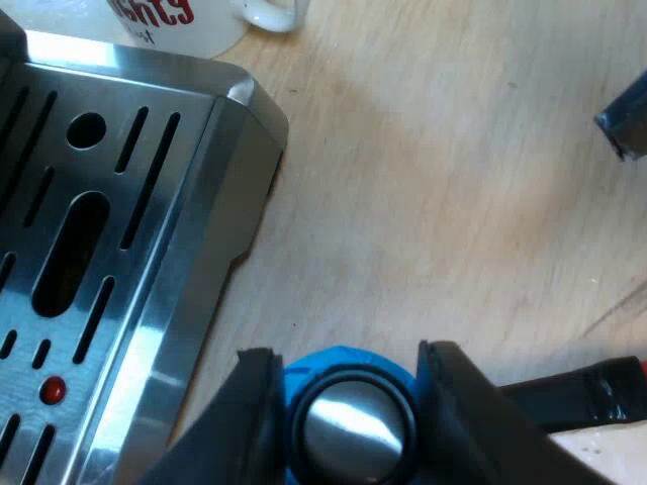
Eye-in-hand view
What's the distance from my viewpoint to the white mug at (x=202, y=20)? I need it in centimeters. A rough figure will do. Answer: approximately 33 cm
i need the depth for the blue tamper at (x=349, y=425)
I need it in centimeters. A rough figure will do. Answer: approximately 11 cm
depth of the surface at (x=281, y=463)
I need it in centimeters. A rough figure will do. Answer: approximately 11 cm
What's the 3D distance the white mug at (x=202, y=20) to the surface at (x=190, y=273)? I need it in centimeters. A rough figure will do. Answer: approximately 15 cm
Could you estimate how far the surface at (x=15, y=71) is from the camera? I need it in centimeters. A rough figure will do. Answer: approximately 30 cm
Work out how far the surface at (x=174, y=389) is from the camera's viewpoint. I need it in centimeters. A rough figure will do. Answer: approximately 26 cm
